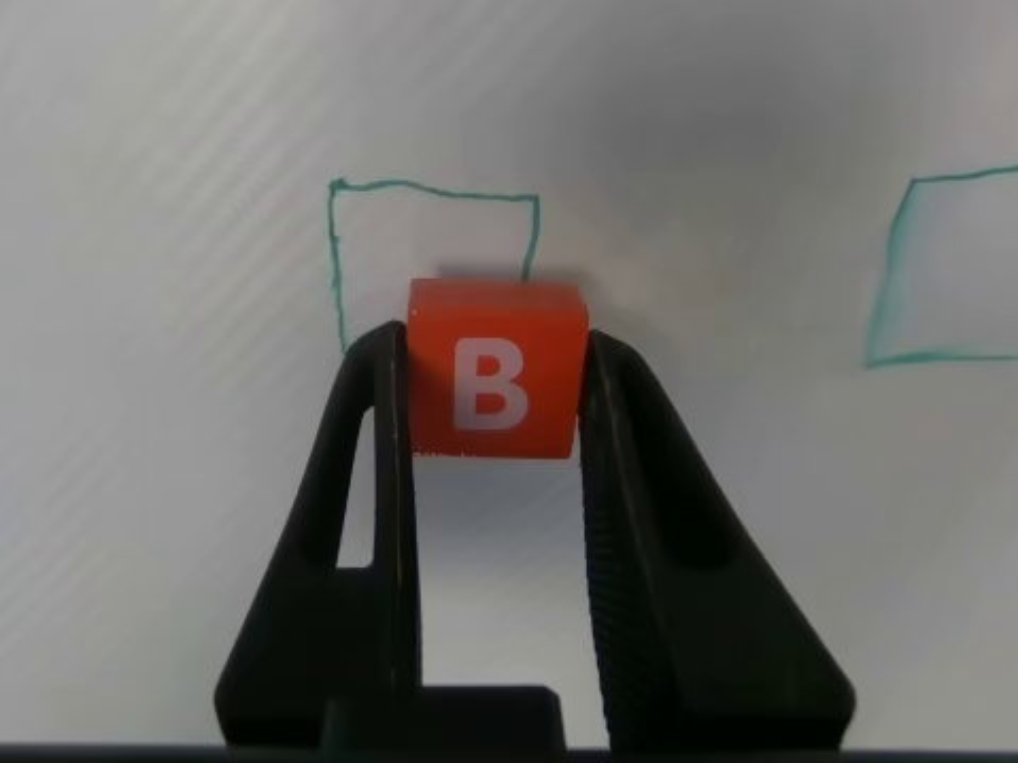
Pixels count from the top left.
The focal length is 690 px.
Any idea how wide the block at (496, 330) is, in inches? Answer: About 1.1 in, judging by the image.
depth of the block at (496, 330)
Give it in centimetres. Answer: I'd estimate 11.4 cm.
